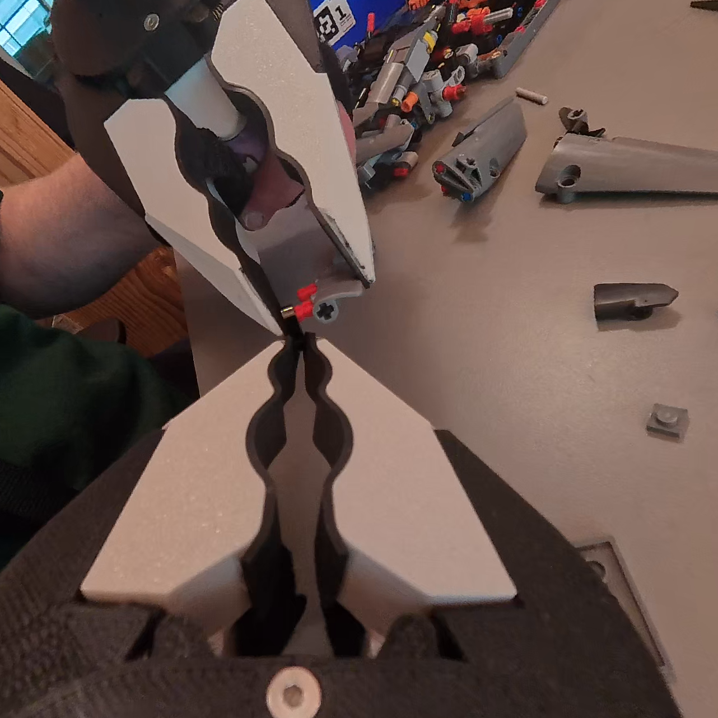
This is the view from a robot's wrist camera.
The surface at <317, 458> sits 7.6 inches from the camera.
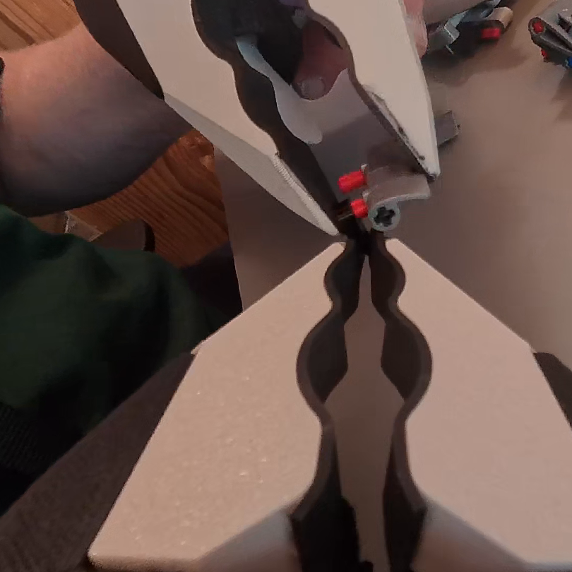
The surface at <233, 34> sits 6.7 inches from the camera.
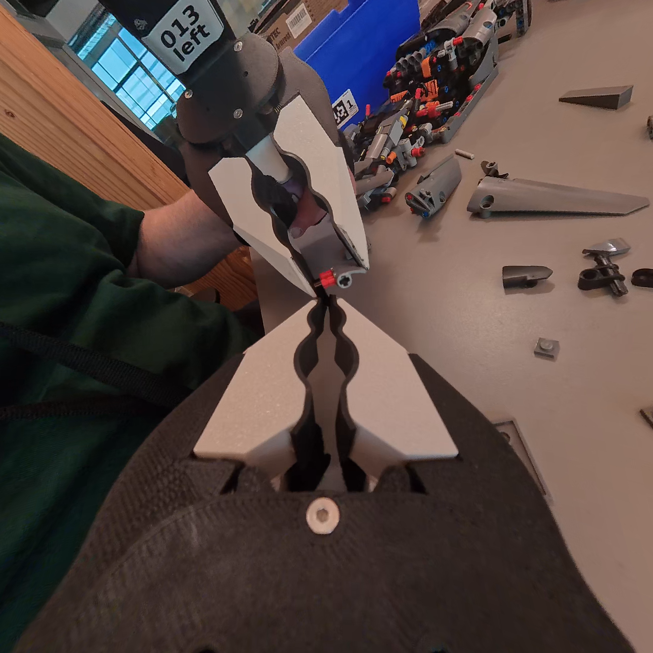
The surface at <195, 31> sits 5.8 inches from the camera.
